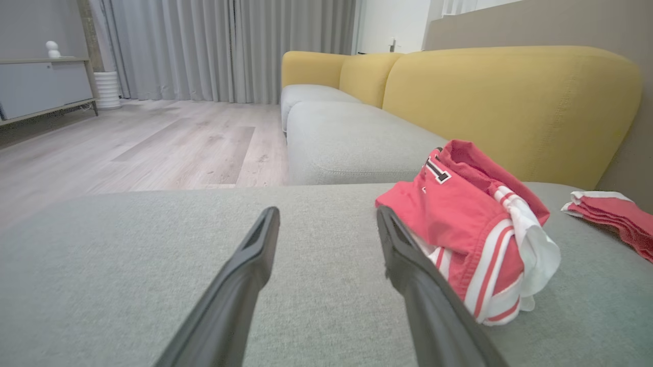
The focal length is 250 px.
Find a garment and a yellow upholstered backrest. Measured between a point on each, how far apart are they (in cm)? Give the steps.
Garment: pixel (475, 214), depth ≈ 20.7 cm
Yellow upholstered backrest: pixel (541, 102), depth ≈ 63.1 cm
Difference in the image plane ≈ 50.8 cm
Depth difference = 63.1 − 20.7 = 42.4 cm
Straight-line distance = √(difference in the image plane² + depth difference²) = √(50.8² + 42.4²) = 66.2 cm
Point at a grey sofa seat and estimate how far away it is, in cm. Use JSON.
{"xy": [354, 146], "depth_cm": 69.6}
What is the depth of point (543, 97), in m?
0.625
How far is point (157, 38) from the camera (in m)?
2.922
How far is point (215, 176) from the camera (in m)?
1.288
